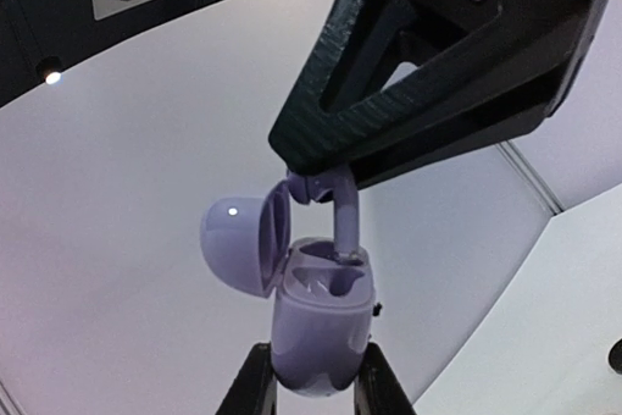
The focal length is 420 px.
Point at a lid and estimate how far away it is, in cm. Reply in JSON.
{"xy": [245, 231], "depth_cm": 8.7}
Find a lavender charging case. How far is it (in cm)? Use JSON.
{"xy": [323, 304], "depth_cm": 8.3}
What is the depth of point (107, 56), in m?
0.800
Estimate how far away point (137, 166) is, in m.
0.720
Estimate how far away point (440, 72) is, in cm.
8.9
